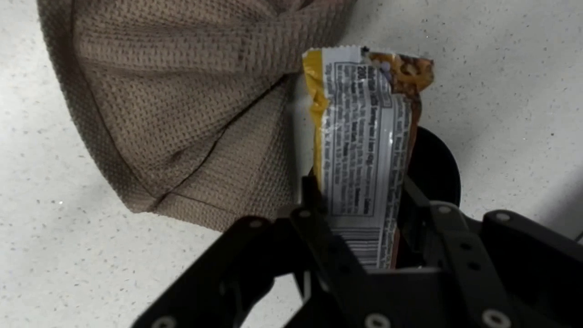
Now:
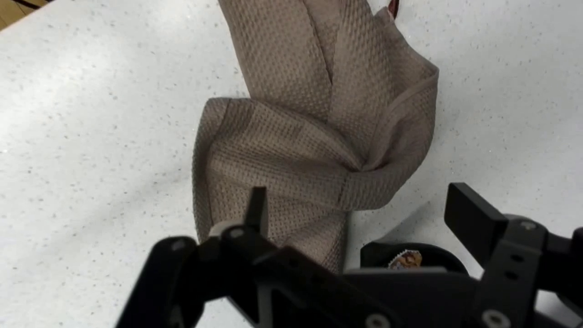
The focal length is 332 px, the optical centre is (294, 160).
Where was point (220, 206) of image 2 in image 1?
[115, 110]
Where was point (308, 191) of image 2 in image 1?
[198, 53]
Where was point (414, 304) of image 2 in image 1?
on the gripper
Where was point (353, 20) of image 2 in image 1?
out of view
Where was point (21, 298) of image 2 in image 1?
out of view
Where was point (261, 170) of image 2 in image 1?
[138, 41]
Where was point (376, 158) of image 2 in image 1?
[294, 0]
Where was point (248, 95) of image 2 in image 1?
out of view
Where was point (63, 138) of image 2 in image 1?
out of view
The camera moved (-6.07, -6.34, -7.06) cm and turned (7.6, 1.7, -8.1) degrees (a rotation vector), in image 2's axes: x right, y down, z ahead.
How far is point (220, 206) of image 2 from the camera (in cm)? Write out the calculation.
In image 1: (115, 110)
Lens distortion: small
With the camera's turn undone = (115, 110) rotated by (-7.6, -1.7, 8.1) degrees = (111, 129)
Parallax in x = 111 − 220 = -109 px
Pixels from centre = 111 − 294 = -183 px
Depth = (focal length × move right − pixels from centre × move ahead) ÷ parallax = (332 × (-6.07) − (-183) × (-7.06)) ÷ (-109) = (-2015.24 − 1291.98) ÷ (-109) = -3307.22 ÷ (-109) = 30.3 cm
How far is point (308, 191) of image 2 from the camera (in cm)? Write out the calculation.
In image 1: (198, 53)
Lens distortion: small
With the camera's turn undone = (198, 53) rotated by (-7.6, -1.7, 8.1) degrees = (203, 86)
Parallax in x = 203 − 308 = -105 px
Pixels from centre = 203 − 294 = -91 px
Depth = (focal length × move right − pixels from centre × move ahead) ÷ parallax = (332 × (-6.07) − (-91) × (-7.06)) ÷ (-105) = (-2015.24 − 642.46) ÷ (-105) = -2657.7 ÷ (-105) = 25.3 cm
